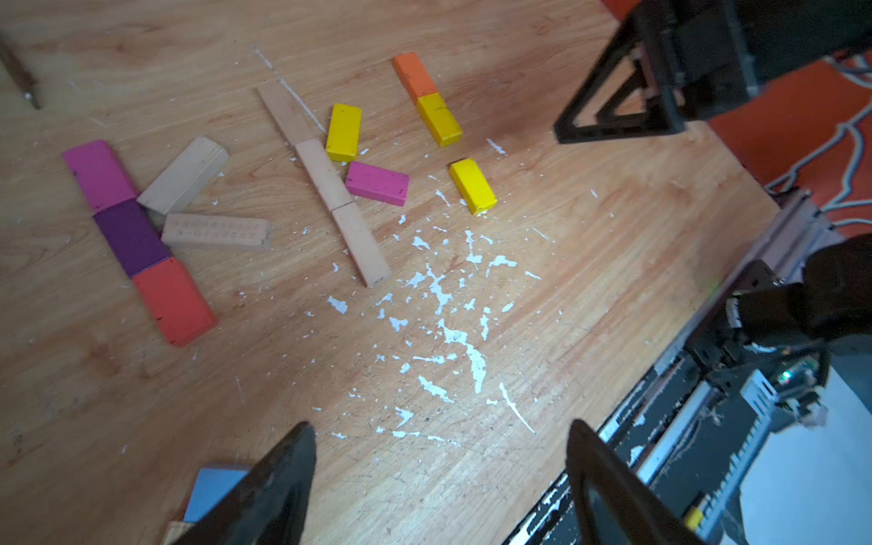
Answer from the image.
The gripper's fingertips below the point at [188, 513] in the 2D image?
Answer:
no
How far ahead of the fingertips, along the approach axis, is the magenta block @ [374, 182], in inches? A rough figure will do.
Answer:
around 10 inches
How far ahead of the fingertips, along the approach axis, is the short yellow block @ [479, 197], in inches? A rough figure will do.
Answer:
around 10 inches
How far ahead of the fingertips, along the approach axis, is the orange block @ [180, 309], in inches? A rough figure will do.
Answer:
around 5 inches
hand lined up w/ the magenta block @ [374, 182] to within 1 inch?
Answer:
no
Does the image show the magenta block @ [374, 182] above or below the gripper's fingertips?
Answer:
above
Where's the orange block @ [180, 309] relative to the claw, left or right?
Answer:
left
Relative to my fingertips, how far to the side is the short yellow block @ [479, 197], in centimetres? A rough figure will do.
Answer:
4 centimetres right
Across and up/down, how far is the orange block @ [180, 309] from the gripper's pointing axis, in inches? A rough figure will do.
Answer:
8 inches left / 2 inches down
